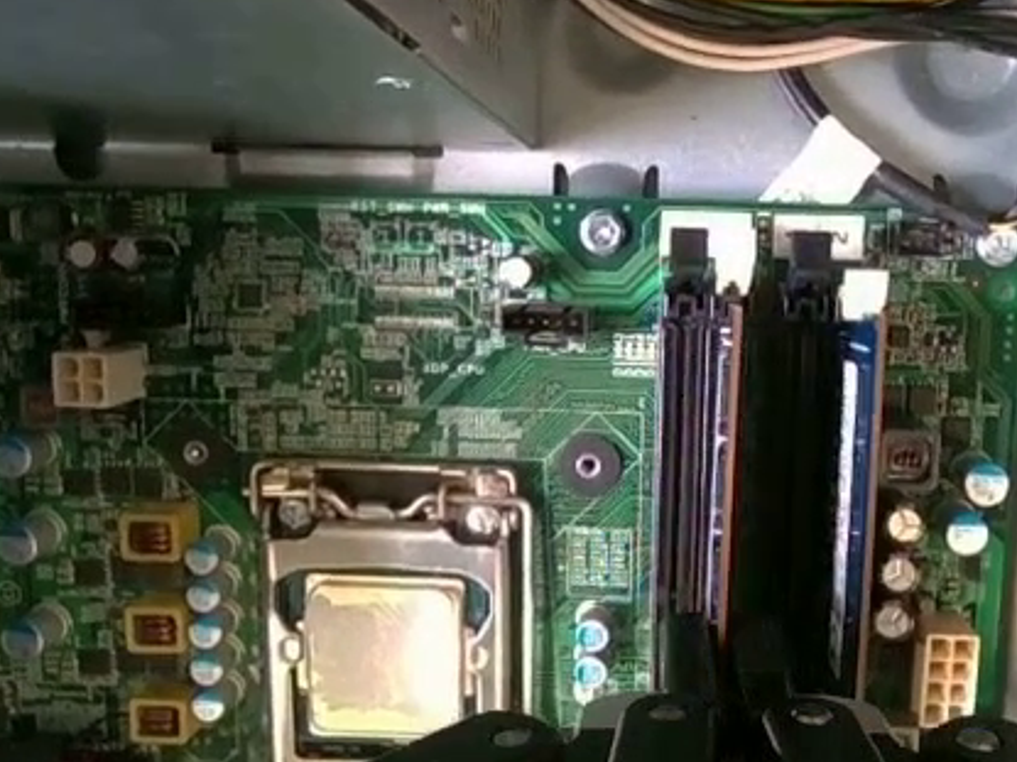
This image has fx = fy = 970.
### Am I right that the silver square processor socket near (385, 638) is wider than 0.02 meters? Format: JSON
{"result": true}

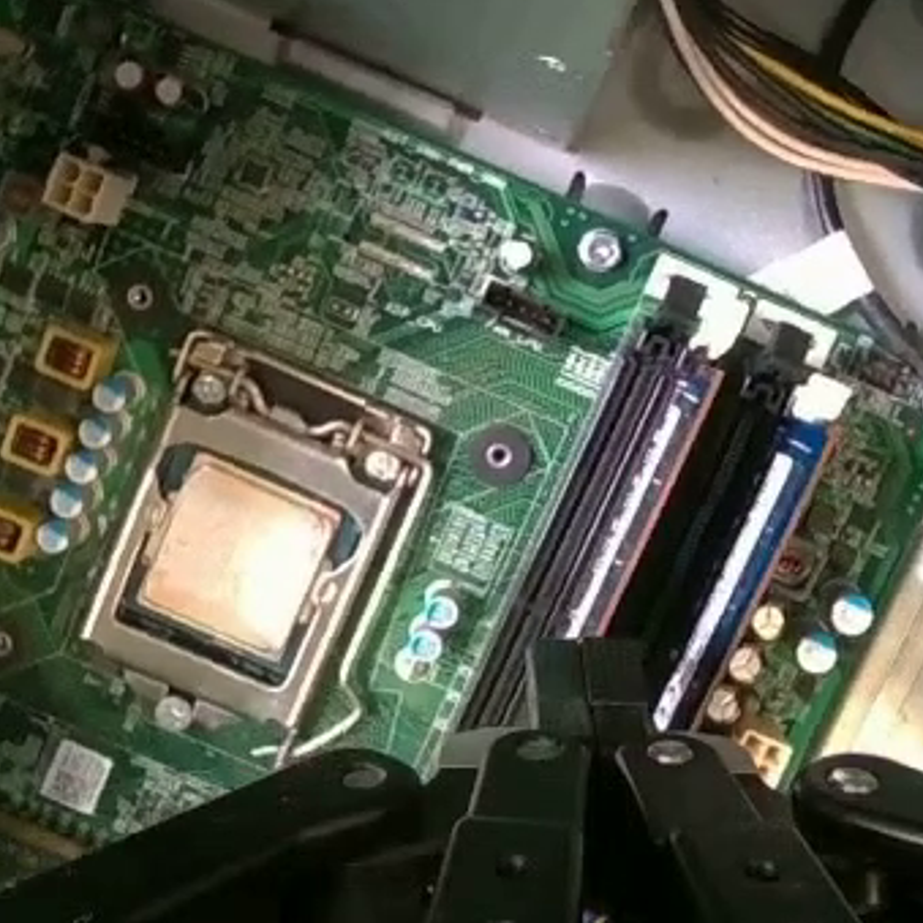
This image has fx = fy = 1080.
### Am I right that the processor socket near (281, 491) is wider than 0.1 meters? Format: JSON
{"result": false}

